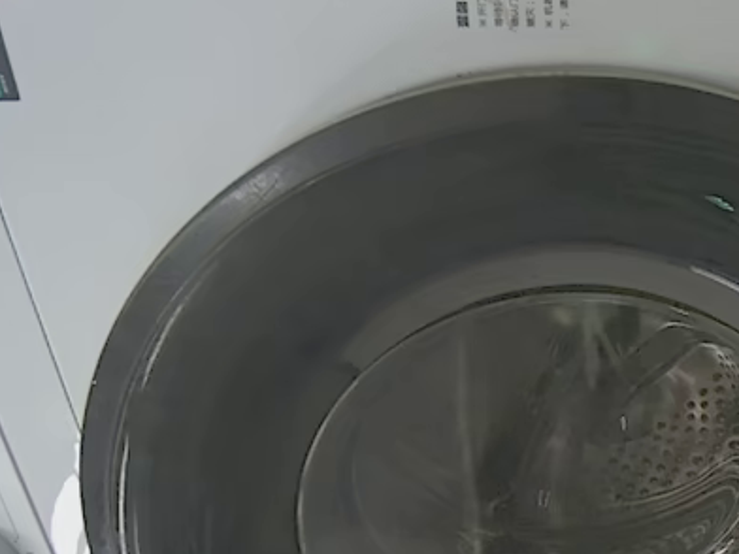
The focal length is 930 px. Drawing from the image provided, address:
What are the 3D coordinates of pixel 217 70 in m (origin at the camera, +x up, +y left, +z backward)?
(0.079, 0.055, -0.423)

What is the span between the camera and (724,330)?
415 millimetres

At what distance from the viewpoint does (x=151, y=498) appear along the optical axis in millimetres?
470

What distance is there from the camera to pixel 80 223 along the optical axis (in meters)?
0.46

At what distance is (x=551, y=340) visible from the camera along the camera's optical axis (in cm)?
46.9

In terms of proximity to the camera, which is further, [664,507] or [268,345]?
[664,507]

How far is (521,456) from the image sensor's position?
1.650ft

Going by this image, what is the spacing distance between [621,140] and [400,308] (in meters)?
0.12

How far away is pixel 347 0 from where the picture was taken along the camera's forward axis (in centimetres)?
40.4

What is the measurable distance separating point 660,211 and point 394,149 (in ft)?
0.34

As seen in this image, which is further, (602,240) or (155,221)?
(155,221)

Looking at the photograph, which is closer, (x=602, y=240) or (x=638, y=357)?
(x=602, y=240)

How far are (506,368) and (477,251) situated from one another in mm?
100

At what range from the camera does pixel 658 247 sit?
385 mm

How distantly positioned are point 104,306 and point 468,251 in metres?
0.17

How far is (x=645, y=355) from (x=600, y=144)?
0.15m

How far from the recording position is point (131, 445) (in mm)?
455

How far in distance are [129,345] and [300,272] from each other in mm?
77

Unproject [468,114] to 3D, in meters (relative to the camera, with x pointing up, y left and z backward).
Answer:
(0.059, -0.036, -0.361)

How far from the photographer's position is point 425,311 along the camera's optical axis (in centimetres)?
42.2

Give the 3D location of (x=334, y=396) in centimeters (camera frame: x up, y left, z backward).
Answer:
(-5.5, 1.6, -45.2)
